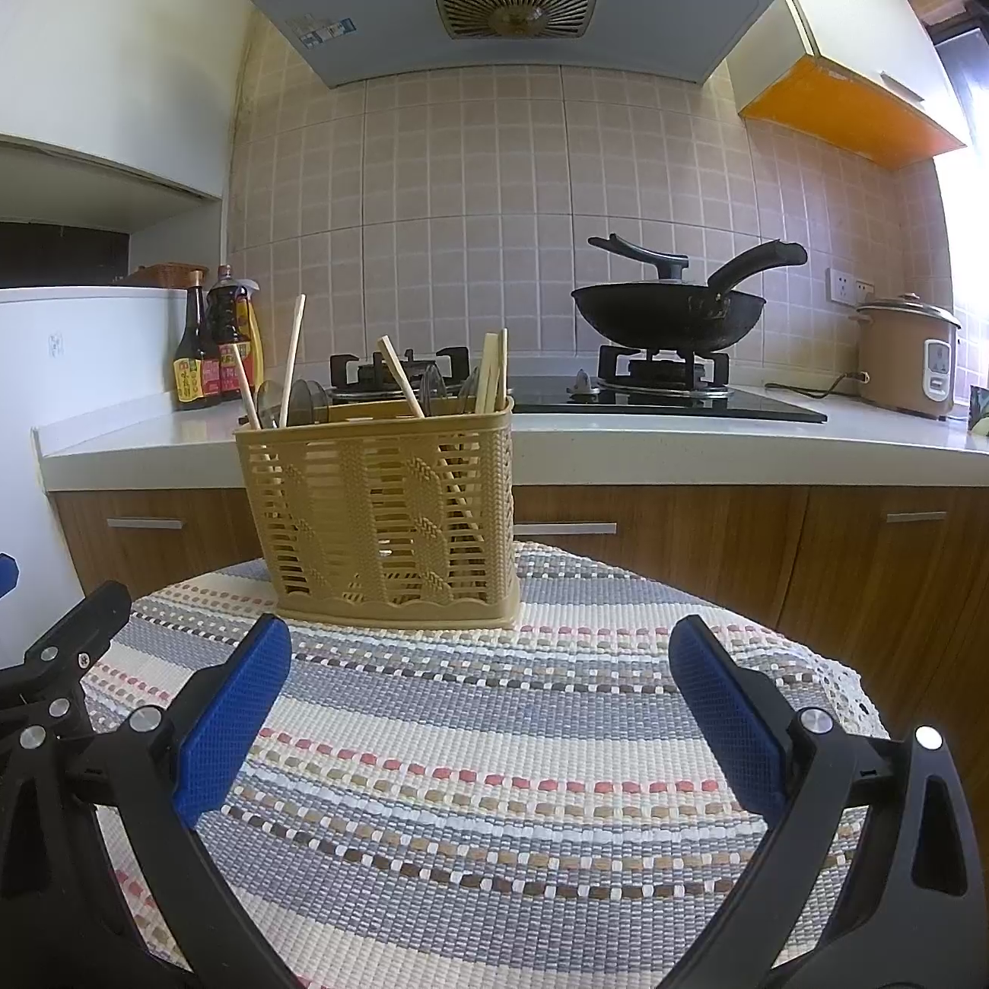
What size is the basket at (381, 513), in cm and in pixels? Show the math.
True size: about 16.1 cm
Edges: (373, 403), (381, 625)
Size in pixels = sqrt((381 - 373)^2 + (625 - 403)^2) = 222 px
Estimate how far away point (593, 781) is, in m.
0.188
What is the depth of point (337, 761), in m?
0.204
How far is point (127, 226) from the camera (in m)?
0.790
